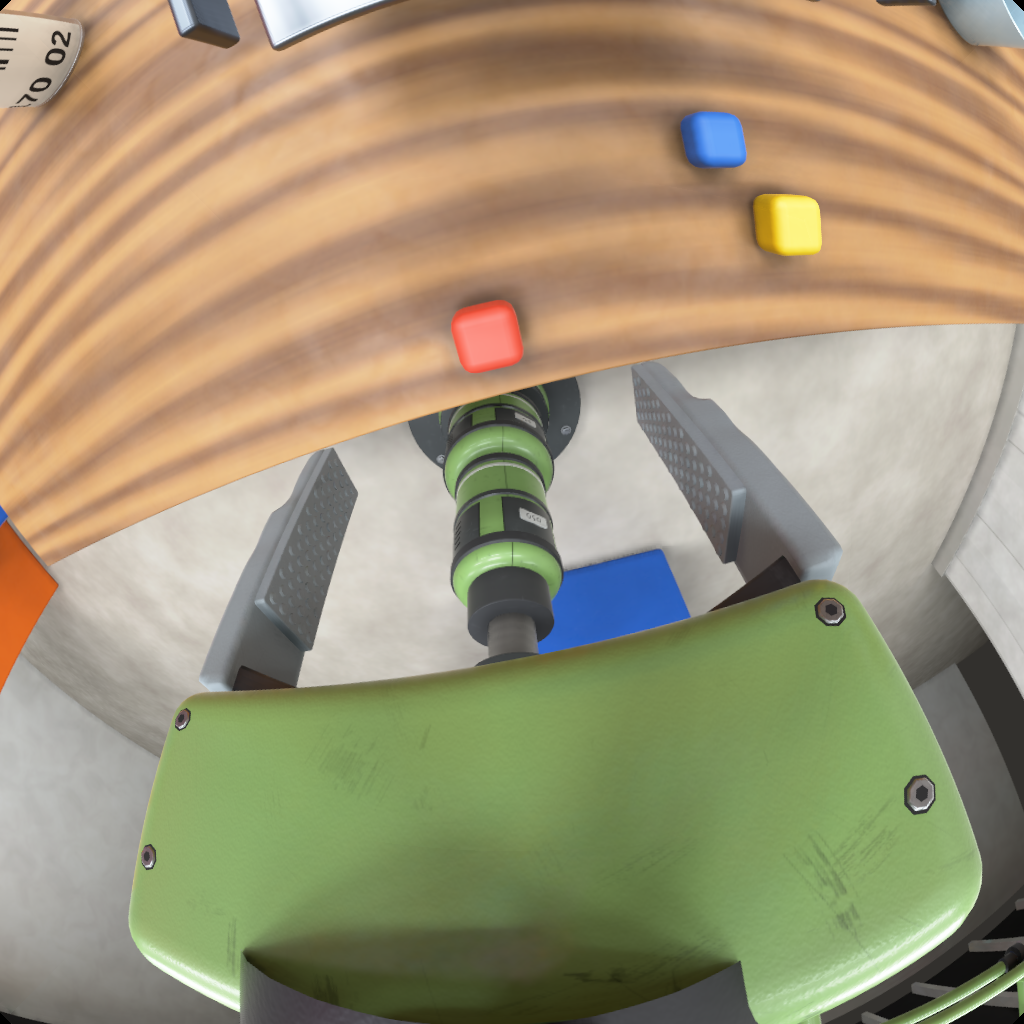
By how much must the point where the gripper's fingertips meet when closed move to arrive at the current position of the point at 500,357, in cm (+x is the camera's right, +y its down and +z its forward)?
(0.4, -5.1, 6.5)

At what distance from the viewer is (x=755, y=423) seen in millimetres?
1117

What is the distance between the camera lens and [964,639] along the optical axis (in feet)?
10.02

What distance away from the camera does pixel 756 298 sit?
0.21 meters

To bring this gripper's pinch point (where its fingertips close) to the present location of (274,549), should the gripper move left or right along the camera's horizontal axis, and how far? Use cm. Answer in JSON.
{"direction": "left", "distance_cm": 5.3}

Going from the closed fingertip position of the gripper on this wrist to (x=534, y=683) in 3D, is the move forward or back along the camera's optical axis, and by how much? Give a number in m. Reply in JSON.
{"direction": "back", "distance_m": 0.098}

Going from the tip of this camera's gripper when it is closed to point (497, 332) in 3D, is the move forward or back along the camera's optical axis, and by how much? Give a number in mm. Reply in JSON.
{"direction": "forward", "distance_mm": 57}

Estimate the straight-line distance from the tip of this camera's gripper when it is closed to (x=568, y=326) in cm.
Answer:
12.1

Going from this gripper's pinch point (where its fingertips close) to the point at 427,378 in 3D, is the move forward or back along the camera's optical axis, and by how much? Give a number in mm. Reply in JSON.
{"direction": "forward", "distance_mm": 98}

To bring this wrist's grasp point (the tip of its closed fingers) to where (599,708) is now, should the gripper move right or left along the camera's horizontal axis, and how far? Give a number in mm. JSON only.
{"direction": "right", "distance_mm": 19}

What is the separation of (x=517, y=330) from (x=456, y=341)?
0.102 feet

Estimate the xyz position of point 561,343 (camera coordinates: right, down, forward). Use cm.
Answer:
(2.8, -9.6, 23.3)

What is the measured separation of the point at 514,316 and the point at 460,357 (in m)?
0.04

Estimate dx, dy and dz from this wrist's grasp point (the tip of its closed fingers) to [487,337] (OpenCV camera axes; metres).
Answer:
(-0.003, -0.059, 0.058)

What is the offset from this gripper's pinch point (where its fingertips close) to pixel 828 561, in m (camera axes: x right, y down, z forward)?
(0.063, 0.036, -0.085)

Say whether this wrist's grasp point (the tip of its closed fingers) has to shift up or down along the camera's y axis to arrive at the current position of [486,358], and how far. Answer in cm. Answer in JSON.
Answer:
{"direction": "up", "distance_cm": 5.0}

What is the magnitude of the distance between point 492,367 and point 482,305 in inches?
1.31

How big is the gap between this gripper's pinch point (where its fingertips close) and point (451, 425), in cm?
74.5

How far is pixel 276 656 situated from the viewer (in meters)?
0.09

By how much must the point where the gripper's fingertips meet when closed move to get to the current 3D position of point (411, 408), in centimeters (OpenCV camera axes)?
(-5.1, -3.6, 10.9)
